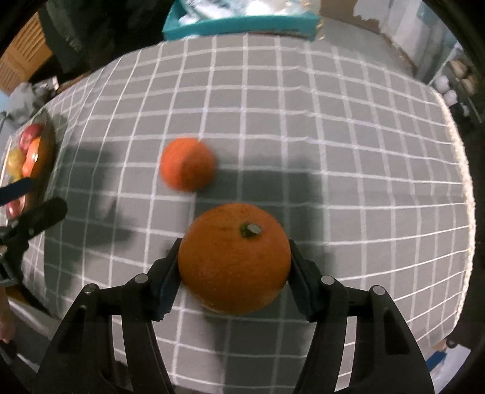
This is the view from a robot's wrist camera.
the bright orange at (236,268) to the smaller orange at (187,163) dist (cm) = 8.6
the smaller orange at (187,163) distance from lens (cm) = 13.1
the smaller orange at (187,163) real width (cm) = 4.3
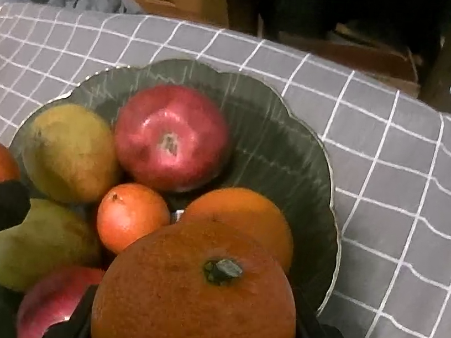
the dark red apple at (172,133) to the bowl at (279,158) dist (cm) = 6.6
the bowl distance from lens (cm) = 20.0
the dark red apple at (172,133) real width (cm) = 6.6
